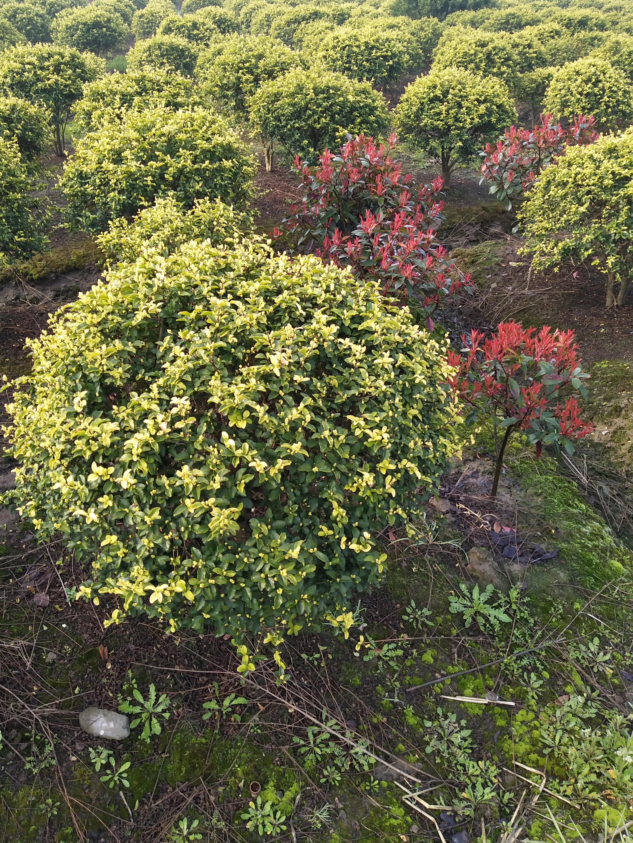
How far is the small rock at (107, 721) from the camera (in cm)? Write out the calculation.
Edges: (78, 717), (130, 729)
Real span: about 31.9 cm
Span in pixels = sqrt((130 - 78)^2 + (729 - 717)^2) = 53 px
Focal length: about 520 px
Depth = focal length * real span / span in pixels = 520 * 31.9 / 53 = 313.0 cm
